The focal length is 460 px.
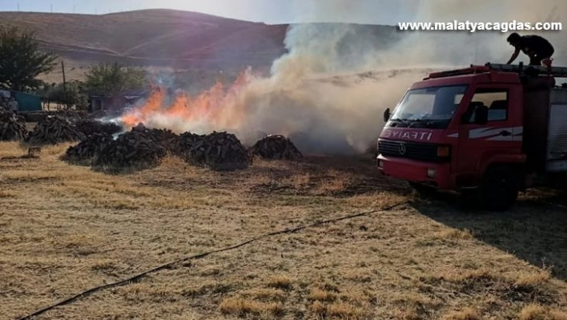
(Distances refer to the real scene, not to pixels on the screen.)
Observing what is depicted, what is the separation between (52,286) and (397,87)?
1835 cm

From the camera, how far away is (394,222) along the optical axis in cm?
770

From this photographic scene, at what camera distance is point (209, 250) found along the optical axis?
20.1 ft

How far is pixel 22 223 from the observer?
287 inches

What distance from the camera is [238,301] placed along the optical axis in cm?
448

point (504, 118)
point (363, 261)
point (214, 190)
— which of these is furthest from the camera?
point (214, 190)

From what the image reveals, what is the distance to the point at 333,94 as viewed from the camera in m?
20.8

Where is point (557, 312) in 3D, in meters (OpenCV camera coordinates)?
(2.61, 1.45, 4.36)

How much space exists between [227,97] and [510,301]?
1973cm

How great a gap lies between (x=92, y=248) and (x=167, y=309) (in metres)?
2.30

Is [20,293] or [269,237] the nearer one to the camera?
[20,293]

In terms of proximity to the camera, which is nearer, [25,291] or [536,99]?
[25,291]

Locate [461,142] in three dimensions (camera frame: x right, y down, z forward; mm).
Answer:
(3046, -301, 7840)

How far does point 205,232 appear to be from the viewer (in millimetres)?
7000

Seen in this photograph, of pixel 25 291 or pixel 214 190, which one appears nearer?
pixel 25 291

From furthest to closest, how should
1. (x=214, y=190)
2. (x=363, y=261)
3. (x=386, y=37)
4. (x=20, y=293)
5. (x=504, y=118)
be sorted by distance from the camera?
(x=386, y=37), (x=214, y=190), (x=504, y=118), (x=363, y=261), (x=20, y=293)

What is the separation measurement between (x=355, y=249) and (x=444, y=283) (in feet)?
4.64

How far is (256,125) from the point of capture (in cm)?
2133

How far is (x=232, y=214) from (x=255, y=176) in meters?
4.16

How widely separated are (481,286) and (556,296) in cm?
72

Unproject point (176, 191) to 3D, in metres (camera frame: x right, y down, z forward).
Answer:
(-2.40, 0.70, 10.28)

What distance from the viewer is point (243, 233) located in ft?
22.8

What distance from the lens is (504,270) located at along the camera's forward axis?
5504 mm
